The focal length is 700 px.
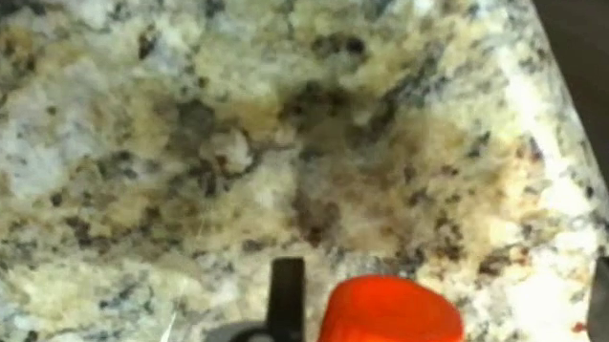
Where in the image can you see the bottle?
(395,334)

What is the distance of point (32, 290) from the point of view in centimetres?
18.2

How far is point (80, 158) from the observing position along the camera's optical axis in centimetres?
17.0

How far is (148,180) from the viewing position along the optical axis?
0.172 metres

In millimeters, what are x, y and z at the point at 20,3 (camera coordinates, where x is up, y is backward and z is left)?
(36, -158, 62)

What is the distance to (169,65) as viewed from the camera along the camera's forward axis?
0.534 ft

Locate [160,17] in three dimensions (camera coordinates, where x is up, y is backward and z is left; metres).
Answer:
(0.034, -0.159, 0.032)

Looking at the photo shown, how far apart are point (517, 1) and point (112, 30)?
92 millimetres

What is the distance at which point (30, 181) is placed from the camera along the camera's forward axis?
17.2 centimetres

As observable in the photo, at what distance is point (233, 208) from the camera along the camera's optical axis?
6.88 inches

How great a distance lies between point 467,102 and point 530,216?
35mm

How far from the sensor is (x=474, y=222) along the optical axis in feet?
0.580

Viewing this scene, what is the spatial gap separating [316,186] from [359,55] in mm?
33

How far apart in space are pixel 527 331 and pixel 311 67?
94 mm

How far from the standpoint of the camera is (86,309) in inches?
7.25
